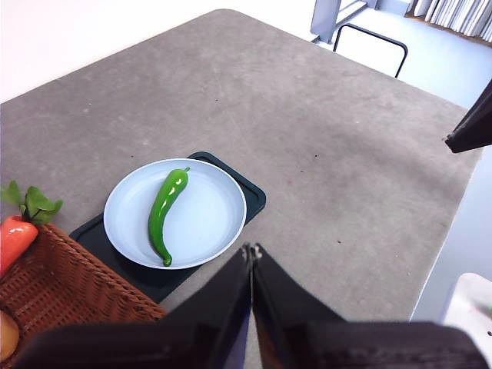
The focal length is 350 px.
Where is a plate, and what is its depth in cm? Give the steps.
Pixel: (204, 222)
Edges: (104, 213), (245, 213)
Span in pixels = 245 - 104 = 141 px
Real span ≈ 20.4 cm
Distance from the camera = focal length × real span / span in pixels = 350 × 20.4 / 141 = 50.6 cm
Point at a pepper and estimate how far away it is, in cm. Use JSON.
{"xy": [174, 184], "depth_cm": 55.0}
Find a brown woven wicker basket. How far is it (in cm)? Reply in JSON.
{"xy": [57, 286], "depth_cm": 43.5}
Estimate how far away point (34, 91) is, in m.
0.695
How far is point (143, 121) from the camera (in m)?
0.673
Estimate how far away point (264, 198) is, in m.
0.565
